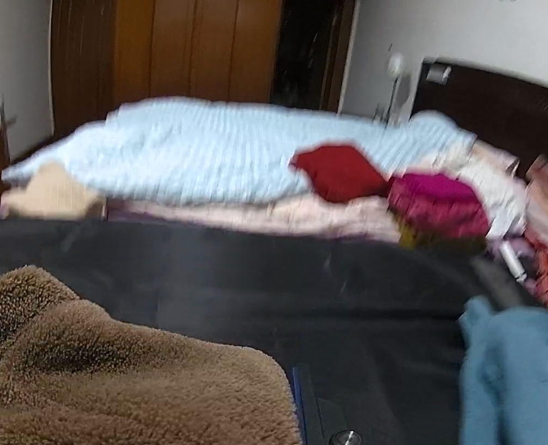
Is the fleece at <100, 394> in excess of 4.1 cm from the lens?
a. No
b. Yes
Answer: b
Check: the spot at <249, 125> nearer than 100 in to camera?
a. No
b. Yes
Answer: b
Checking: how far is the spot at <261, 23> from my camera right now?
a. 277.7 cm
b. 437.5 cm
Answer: a
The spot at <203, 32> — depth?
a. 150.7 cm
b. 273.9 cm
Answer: b
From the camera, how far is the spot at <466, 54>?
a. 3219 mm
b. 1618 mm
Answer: b
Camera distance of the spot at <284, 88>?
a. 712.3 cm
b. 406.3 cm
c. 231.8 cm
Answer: b
